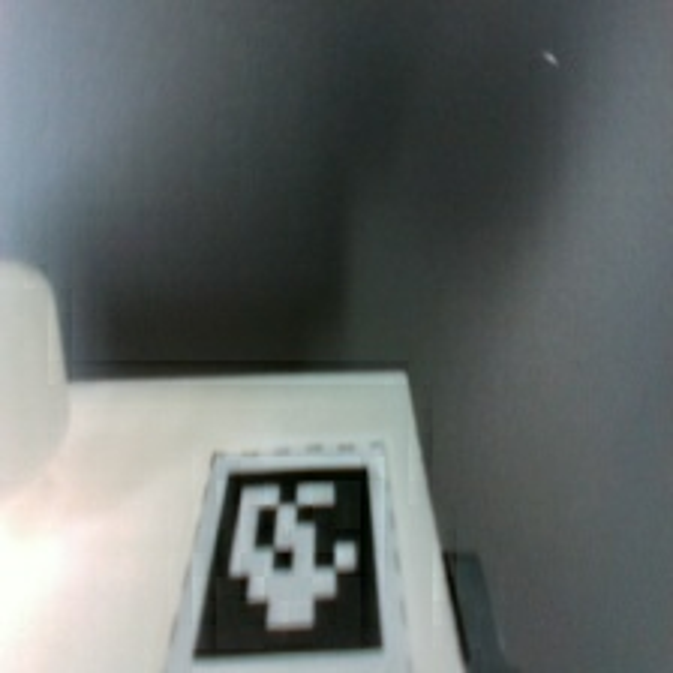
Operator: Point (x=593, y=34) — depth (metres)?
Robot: Approximately 0.100 meters.
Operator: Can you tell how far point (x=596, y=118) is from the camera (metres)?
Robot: Approximately 0.104 meters.
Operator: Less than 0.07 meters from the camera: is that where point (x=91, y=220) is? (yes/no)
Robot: No.
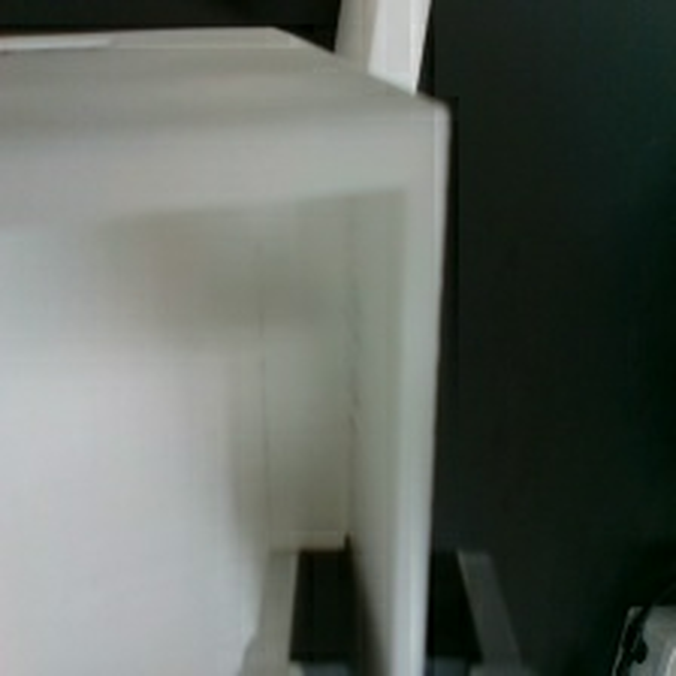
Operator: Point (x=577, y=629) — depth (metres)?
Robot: Approximately 0.335 meters.
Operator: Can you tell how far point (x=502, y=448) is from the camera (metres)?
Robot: Approximately 0.265 meters.
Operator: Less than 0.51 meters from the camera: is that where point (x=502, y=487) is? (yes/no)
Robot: Yes.
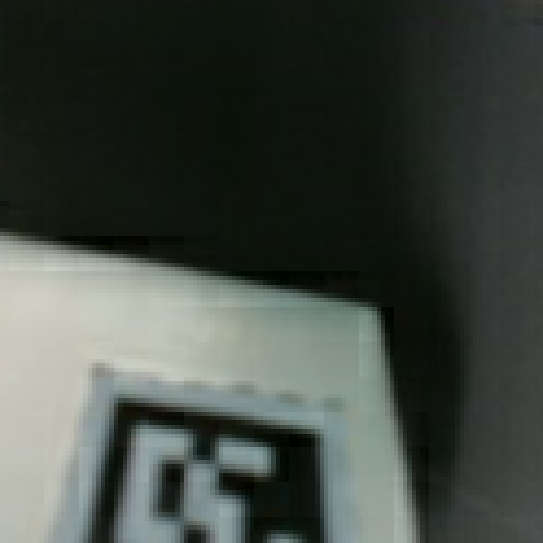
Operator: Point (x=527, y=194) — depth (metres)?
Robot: Approximately 0.082 meters.
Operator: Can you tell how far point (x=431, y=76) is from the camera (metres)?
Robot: Approximately 0.079 meters.
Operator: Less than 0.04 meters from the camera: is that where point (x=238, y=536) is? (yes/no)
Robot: No.
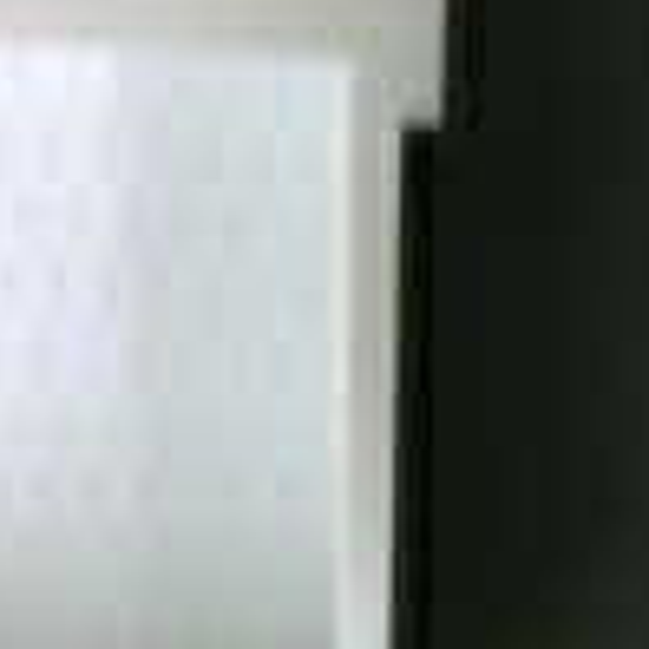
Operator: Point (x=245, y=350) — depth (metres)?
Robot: Approximately 0.149 meters.
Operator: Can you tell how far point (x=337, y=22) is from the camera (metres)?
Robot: Approximately 0.099 meters.
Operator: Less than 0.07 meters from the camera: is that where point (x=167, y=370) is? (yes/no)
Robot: No.
